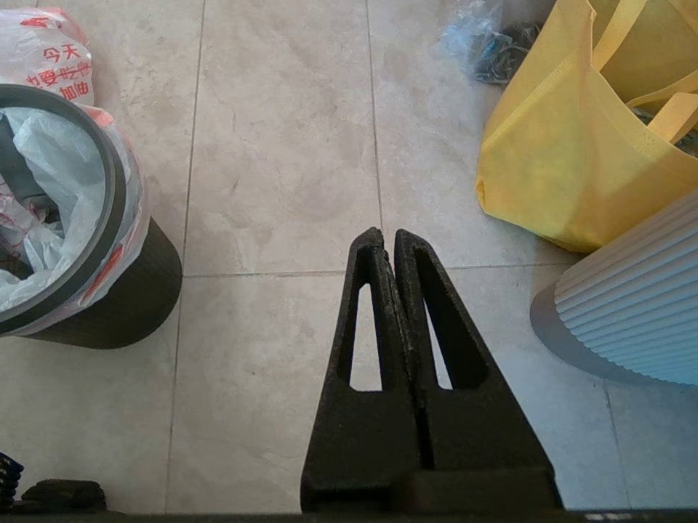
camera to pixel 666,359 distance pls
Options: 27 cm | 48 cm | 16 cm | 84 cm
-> 48 cm
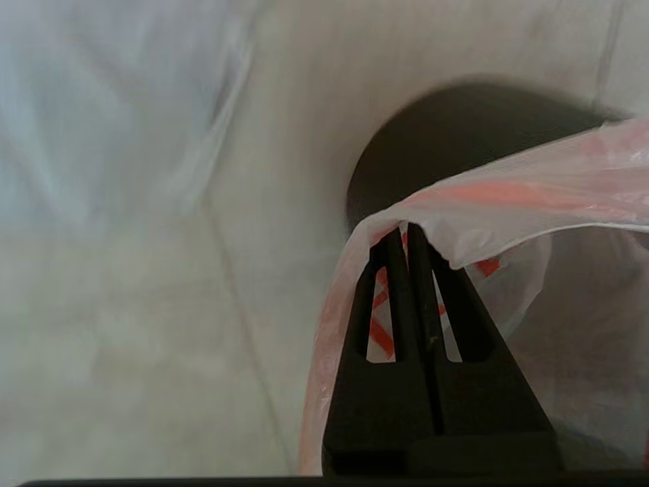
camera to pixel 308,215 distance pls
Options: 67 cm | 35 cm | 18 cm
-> 35 cm
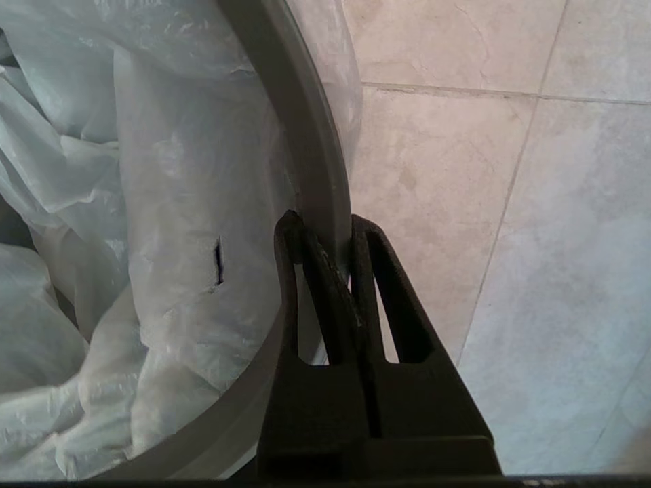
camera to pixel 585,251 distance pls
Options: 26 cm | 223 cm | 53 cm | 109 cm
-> 53 cm
